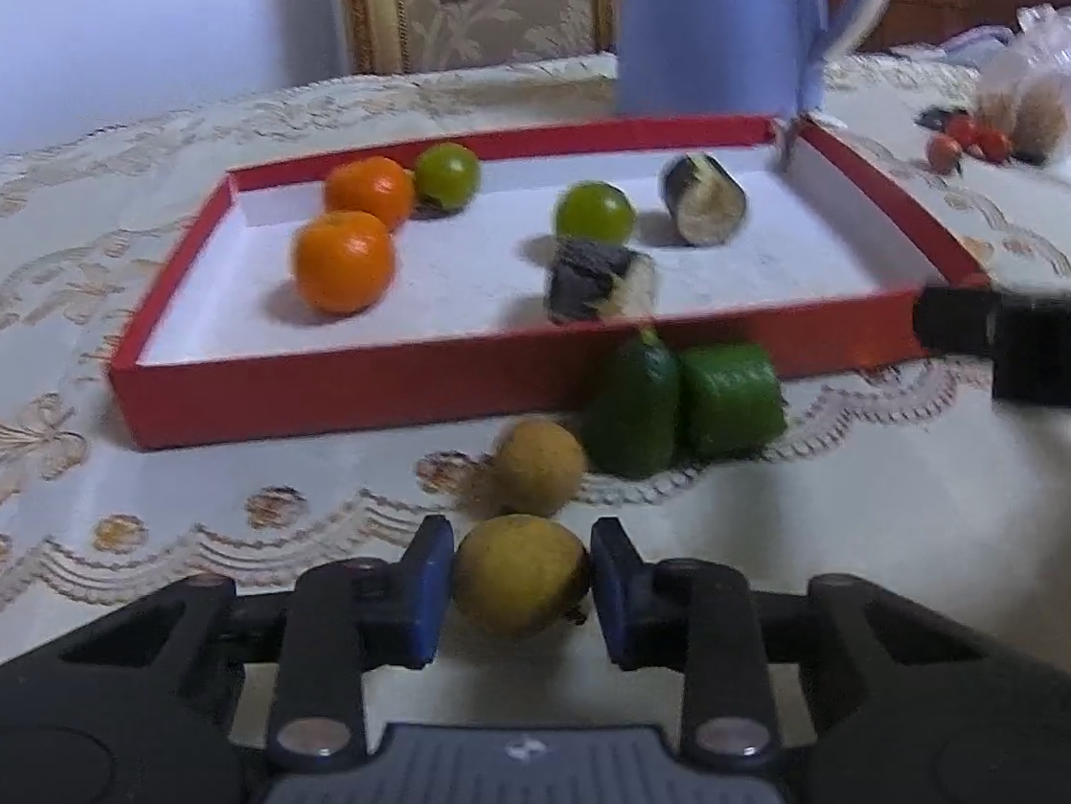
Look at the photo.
Looking at the plastic bag at (1036, 86), would the red tray at (467, 351) have to come closer to the camera or go farther from it to end up there? Return JSON. -> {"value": "farther"}
From where the camera sits, is the green round fruit at (446, 173) closer or farther than the red tray at (467, 351)? Return JSON. -> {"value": "farther"}
Would a finger opening of 2 cm be too small for the green round fruit at (446, 173)? Return JSON. -> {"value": true}
In the photo, is the blue kettle right or left of the red tray at (467, 351)? Return JSON. -> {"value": "right"}
Does sliding the red tray at (467, 351) across to the blue kettle bring it closer to the camera or take it farther from the camera? Return JSON. -> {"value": "farther"}
